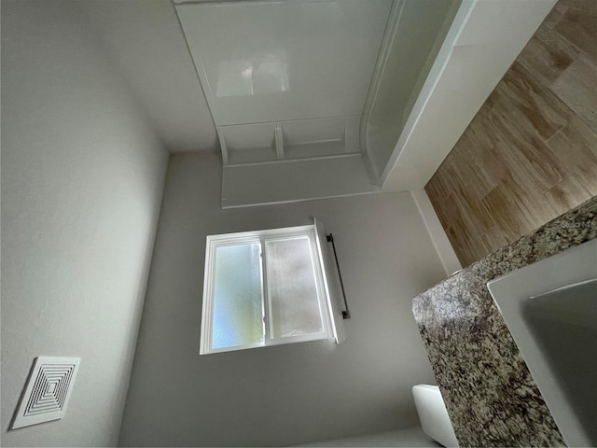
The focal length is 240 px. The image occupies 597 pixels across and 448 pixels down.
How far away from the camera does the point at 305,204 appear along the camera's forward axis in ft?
6.17

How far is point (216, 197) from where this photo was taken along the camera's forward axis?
194cm

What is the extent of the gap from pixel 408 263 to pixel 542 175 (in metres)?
0.84

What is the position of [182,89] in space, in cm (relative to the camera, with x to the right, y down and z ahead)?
(-81, -94, 169)

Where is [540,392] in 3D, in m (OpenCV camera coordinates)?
(0.38, 0.27, 0.38)

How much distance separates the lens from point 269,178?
2014mm

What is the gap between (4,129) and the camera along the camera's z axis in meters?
0.76

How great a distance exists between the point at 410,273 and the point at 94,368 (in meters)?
1.77

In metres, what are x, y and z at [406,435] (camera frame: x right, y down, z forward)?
(0.51, 1.01, 1.16)

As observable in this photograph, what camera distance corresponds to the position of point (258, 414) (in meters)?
1.23

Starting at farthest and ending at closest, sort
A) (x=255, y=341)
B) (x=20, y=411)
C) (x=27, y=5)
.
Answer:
1. (x=255, y=341)
2. (x=27, y=5)
3. (x=20, y=411)

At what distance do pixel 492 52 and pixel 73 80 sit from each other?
1891 mm

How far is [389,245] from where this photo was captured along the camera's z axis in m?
1.73

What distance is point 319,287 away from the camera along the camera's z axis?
1667 mm

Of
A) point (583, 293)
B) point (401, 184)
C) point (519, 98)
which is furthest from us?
point (401, 184)

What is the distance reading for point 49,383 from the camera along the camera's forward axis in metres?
0.86

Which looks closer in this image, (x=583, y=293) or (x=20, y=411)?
(x=583, y=293)

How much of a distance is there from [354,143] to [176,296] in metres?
1.83

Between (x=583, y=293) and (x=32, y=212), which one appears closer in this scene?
(x=583, y=293)

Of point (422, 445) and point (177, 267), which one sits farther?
point (177, 267)

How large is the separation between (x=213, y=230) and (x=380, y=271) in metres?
1.21

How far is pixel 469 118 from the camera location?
1378mm

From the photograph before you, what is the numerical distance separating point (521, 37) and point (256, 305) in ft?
6.24
